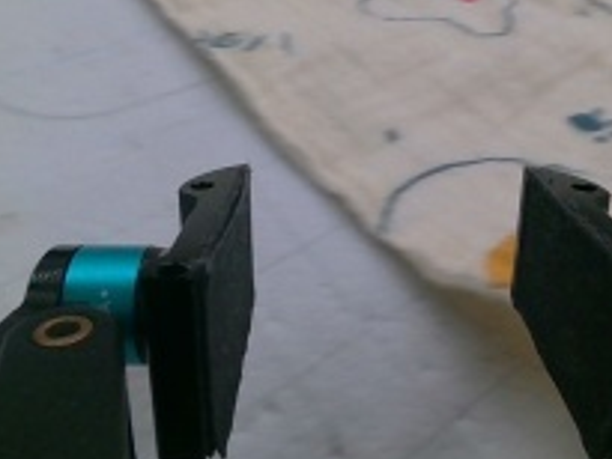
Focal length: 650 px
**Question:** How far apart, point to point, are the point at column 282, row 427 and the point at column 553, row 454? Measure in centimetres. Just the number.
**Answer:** 5.4

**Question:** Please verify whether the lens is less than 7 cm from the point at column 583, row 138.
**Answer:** No

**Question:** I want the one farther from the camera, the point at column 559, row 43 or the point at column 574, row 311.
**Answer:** point at column 559, row 43

